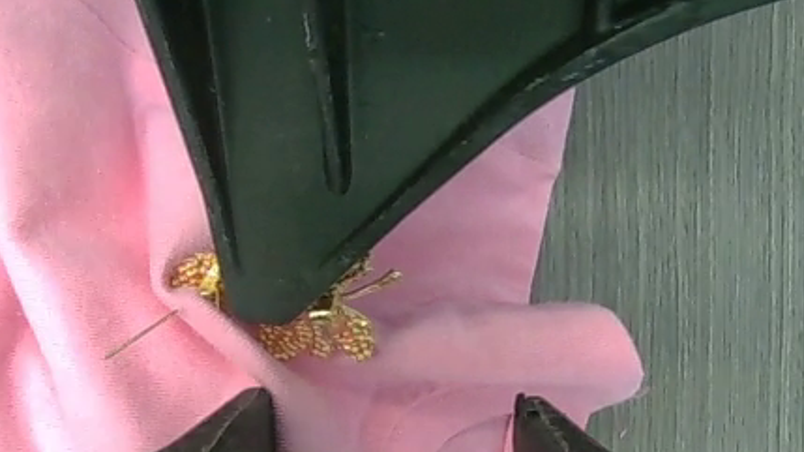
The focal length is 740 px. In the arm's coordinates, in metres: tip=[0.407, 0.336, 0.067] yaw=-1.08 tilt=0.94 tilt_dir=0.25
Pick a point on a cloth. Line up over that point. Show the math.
Cloth: pixel (2, 199)
Spot straight below the gripper: (364, 405)
Error right in the image: about -0.077 m
Error up in the image: about 0.042 m
Image right, in the arm's axes = (cos(yaw), sin(yaw)) = (cos(-1.08), sin(-1.08)) = (0.471, -0.882)
Image up, in the arm's axes = (-sin(yaw), cos(yaw)) = (0.882, 0.471)
Move = error right * image right + error up * image up = -0.077 * (0.471, -0.882) + 0.042 * (0.882, 0.471) = (0.001, 0.088) m
Target = tip + move = (0.407, 0.336) + (0.001, 0.088) = (0.408, 0.424) m
Distance to move = sqrt(0.001^2 + 0.088^2) = 0.088 m
Lined up to begin with (within 0.02 m)? 0.088 >= 0.02, so no
